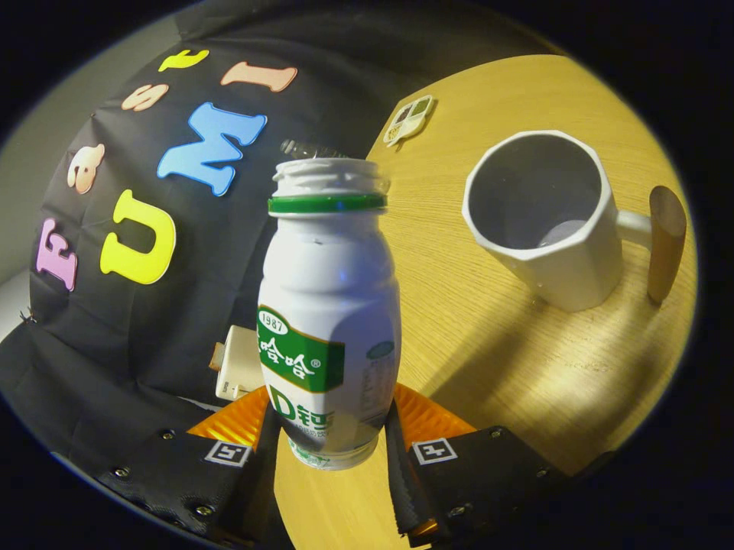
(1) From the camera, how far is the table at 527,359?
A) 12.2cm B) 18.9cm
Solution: A)
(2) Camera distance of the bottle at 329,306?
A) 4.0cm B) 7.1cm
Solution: B)
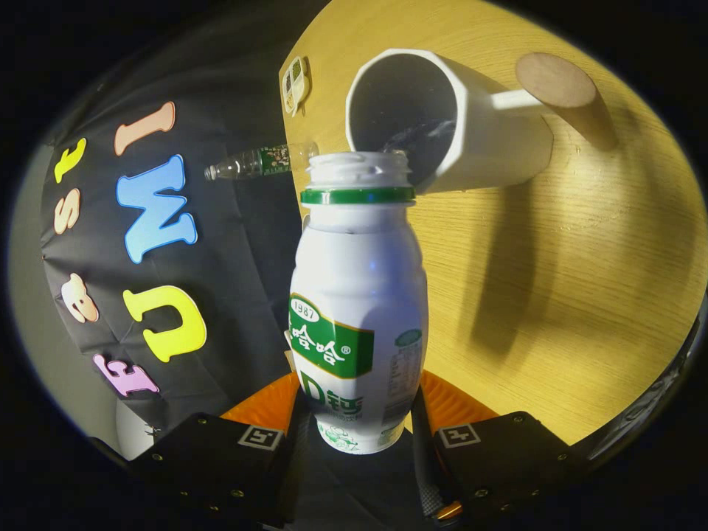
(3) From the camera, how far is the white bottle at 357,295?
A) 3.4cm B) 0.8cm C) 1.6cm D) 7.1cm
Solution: D)
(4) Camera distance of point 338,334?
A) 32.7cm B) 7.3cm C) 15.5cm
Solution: B)
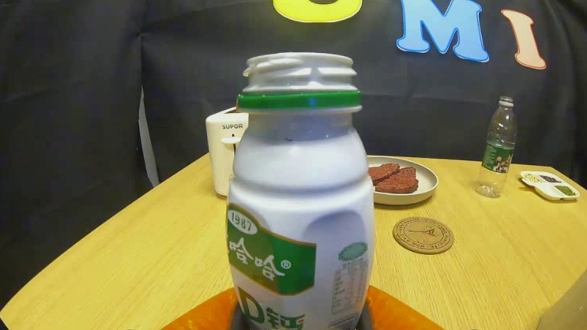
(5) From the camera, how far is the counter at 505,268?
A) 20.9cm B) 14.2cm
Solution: A)
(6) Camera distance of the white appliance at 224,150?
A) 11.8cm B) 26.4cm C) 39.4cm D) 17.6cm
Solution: C)
